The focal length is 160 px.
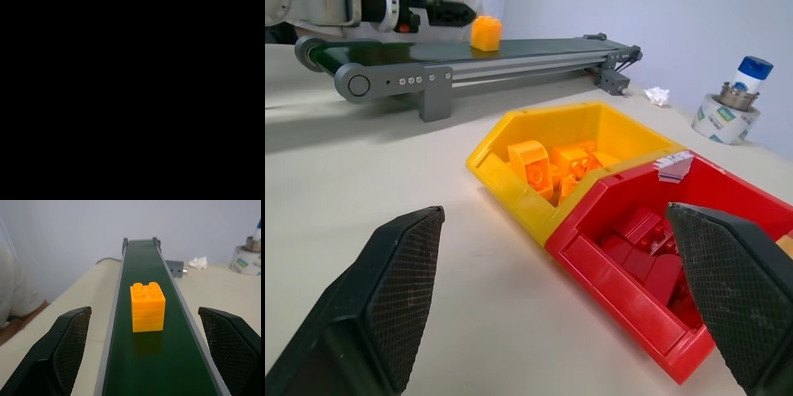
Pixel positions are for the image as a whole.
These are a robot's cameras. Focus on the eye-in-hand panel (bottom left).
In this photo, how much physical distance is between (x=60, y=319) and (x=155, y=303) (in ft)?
0.24

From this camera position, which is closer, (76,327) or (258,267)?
(76,327)

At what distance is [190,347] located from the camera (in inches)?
5.03

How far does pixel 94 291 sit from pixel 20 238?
0.67 m

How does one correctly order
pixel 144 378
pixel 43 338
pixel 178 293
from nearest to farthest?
1. pixel 43 338
2. pixel 144 378
3. pixel 178 293

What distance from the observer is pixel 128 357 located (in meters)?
0.12

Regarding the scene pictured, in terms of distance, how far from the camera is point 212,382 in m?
0.10

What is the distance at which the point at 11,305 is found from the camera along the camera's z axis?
50.3cm

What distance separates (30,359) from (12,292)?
537 mm

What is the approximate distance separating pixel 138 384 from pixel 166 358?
0.03 metres

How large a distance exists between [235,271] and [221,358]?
46.3cm

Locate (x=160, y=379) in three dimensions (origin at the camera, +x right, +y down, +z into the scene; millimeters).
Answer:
(20, 54, 106)

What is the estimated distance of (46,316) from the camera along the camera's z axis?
1.080 ft

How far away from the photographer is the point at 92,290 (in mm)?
409

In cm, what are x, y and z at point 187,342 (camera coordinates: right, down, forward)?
(4.6, 3.6, 13.1)

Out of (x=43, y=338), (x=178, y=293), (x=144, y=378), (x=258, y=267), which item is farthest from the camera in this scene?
(x=258, y=267)

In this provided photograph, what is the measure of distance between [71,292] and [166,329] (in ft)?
1.08

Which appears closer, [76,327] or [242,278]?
[76,327]

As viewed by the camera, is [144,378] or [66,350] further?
[144,378]

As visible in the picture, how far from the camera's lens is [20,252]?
33.26 inches

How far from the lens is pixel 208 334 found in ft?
0.30

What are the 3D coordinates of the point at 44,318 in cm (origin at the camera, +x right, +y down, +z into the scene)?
(-17.4, 4.0, 32.2)

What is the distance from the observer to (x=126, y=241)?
1.655ft
